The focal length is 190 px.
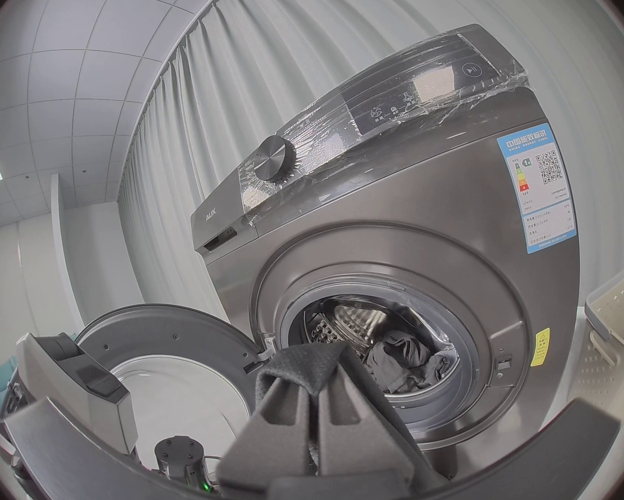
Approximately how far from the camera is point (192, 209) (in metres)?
1.21

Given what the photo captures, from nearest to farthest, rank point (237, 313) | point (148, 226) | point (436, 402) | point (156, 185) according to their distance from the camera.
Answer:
1. point (436, 402)
2. point (237, 313)
3. point (156, 185)
4. point (148, 226)

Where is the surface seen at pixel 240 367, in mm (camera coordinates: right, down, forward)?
(-131, 220, 310)

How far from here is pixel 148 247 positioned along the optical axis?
6.619 ft

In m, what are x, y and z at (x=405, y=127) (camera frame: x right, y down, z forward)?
(0.087, -0.113, 0.149)

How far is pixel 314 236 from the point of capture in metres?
0.24

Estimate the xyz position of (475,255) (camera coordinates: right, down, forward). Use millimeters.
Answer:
(160, 5, 153)

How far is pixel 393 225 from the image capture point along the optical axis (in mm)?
190

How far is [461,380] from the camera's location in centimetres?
18.3

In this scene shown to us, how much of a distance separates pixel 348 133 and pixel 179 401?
471mm

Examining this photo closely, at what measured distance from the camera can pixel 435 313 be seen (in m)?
0.19

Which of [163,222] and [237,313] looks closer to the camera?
[237,313]

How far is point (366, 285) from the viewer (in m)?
0.22

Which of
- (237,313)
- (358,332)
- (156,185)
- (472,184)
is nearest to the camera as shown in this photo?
(472,184)

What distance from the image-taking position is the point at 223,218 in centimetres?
31.4

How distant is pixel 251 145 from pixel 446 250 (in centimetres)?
101.2

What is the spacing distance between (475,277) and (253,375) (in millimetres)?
385

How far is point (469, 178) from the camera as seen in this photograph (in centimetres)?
13.8

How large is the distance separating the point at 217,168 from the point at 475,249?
1.22 metres

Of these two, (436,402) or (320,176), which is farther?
(436,402)

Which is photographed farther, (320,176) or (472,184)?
(320,176)

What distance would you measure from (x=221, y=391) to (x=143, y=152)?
2.73 m

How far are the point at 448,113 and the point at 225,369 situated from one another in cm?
47.1
